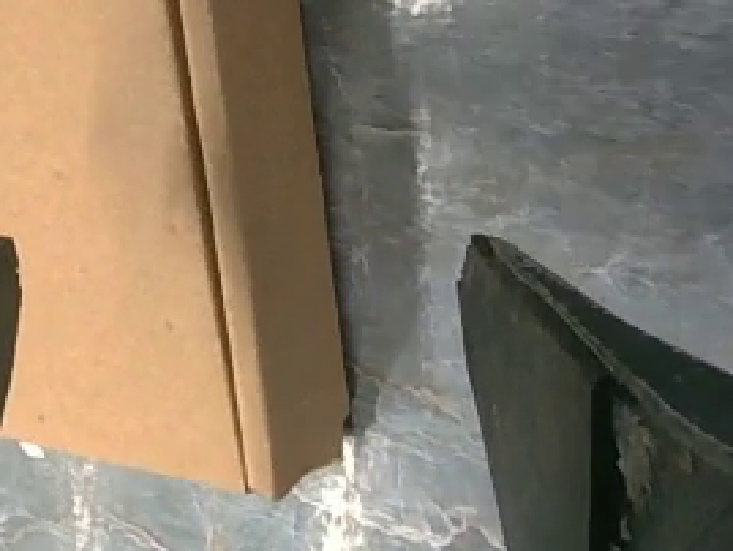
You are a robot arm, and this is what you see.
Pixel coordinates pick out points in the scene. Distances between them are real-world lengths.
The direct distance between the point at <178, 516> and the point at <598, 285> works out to 11.7cm.
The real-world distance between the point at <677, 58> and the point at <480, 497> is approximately 8.9cm.
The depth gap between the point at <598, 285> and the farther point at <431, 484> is 3.2cm.
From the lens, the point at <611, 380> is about 9.8cm away.
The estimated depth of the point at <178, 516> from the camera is 24.4cm.
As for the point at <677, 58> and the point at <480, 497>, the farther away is the point at <480, 497>.
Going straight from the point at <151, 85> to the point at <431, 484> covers 9.4cm.
